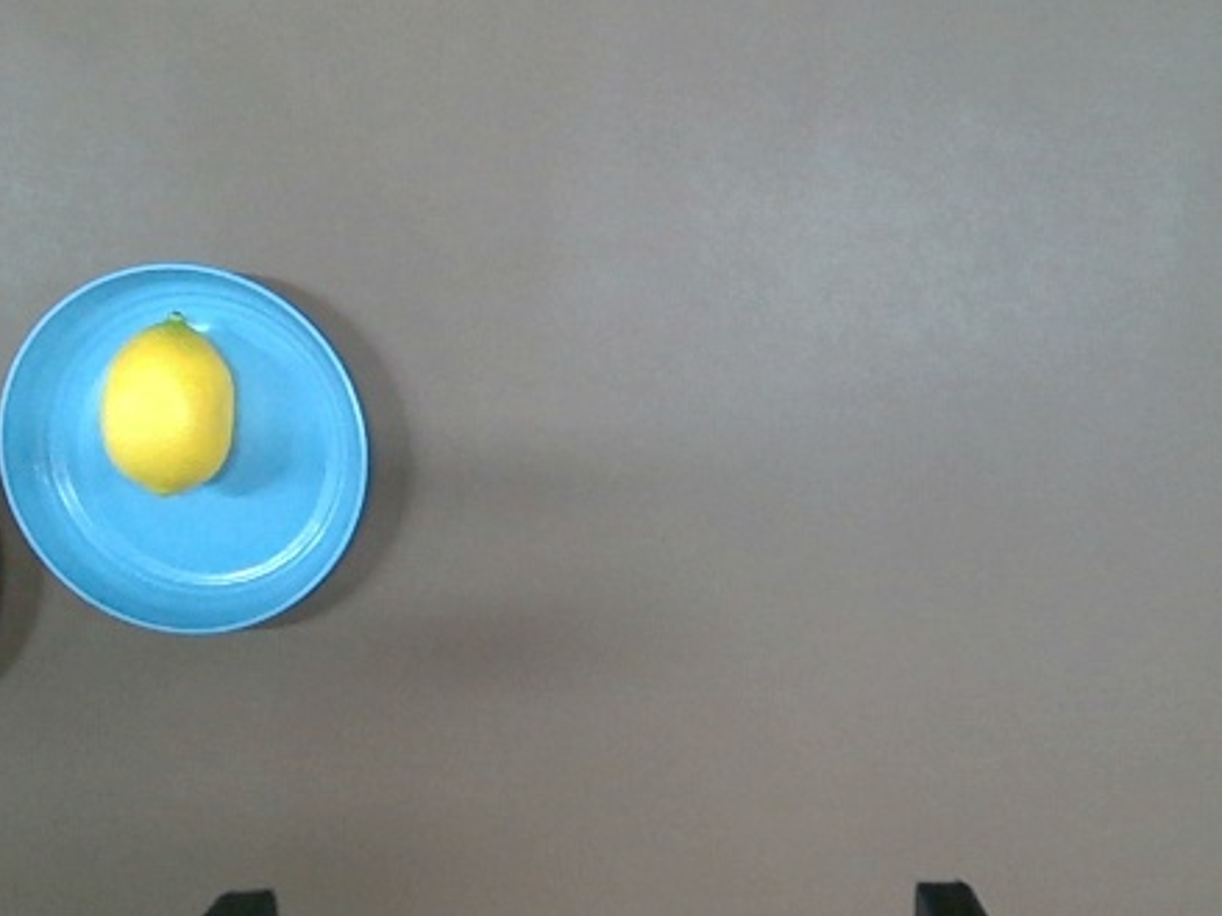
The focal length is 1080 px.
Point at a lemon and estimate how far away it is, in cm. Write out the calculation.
Position in the image: (168, 391)
Opposite edges: (167, 321), (167, 494)
Size in the image = 494 - 321 = 173 px
Physical size: about 8.7 cm
Distance from the camera = focal length * physical size / size in the image = 1080 * 8.7 / 173 = 54.3 cm
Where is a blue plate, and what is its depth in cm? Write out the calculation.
Position in the image: (215, 558)
Opposite edges: (183, 265), (183, 630)
Size in the image = 630 - 265 = 365 px
Physical size: about 19.7 cm
Distance from the camera = focal length * physical size / size in the image = 1080 * 19.7 / 365 = 58.3 cm
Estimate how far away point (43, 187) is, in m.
0.575
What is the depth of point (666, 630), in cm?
60.8
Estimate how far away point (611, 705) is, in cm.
61.5
